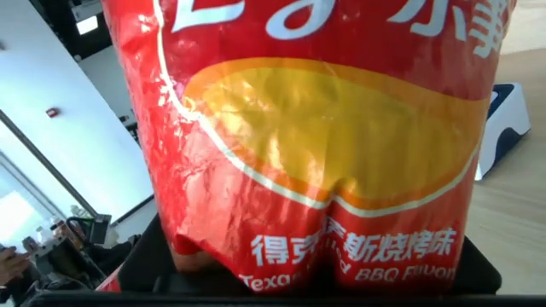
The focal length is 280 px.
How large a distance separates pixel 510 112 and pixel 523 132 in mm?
37

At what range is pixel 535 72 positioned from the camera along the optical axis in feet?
1.36

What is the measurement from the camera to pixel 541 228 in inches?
9.23

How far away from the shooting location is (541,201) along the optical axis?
0.826 ft

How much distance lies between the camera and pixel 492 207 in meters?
0.27

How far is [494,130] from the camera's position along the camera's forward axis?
299 mm

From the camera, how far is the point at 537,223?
0.24 metres

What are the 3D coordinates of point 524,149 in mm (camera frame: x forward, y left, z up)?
(306, -280, 5)

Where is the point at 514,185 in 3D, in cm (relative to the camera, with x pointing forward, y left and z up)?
(27.7, -24.4, -3.1)

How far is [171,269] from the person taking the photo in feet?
0.23

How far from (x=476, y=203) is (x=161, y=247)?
0.32 metres

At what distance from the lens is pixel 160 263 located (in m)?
0.07

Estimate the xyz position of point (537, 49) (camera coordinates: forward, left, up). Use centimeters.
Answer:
(46.2, -44.3, 17.7)

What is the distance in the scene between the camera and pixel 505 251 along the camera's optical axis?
0.772 ft
